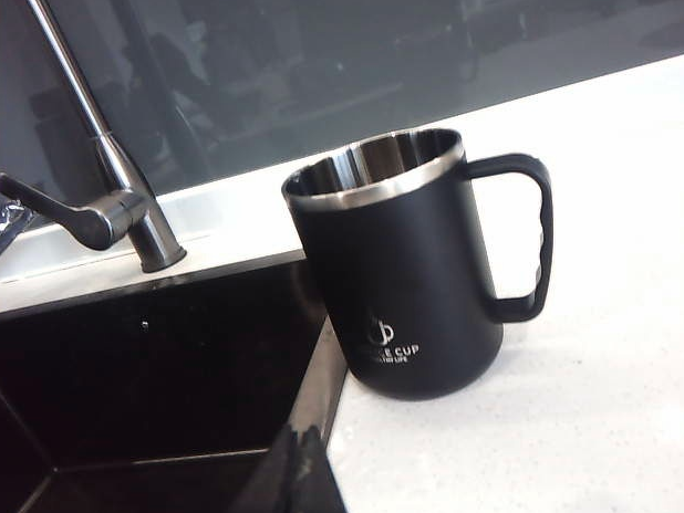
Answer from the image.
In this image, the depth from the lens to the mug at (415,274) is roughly 20.5 cm.
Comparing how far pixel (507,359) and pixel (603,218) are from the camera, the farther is pixel (603,218).
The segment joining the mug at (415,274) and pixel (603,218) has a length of 19.9 cm.
